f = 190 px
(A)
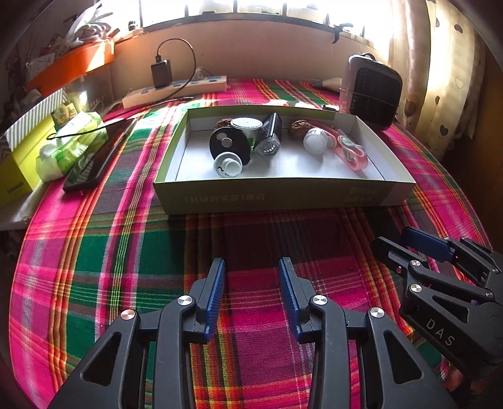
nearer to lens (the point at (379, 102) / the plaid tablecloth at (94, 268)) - the plaid tablecloth at (94, 268)
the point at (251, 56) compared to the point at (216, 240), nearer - the point at (216, 240)
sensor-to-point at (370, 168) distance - 20.6 cm
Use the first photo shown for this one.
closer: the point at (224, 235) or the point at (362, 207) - the point at (224, 235)
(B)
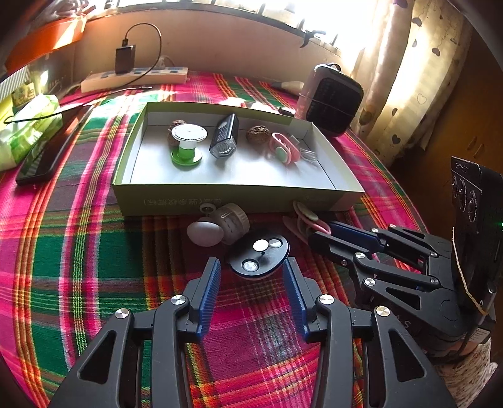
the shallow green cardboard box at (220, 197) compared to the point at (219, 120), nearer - the shallow green cardboard box at (220, 197)
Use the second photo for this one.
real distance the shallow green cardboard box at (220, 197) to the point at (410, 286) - 15.0 cm
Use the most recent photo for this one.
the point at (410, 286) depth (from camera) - 8.7 cm
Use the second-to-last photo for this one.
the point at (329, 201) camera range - 15.4 cm
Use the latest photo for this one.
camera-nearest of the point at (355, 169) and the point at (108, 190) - the point at (108, 190)
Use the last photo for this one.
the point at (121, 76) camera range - 26.0 cm
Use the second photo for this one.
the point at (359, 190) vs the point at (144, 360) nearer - the point at (144, 360)
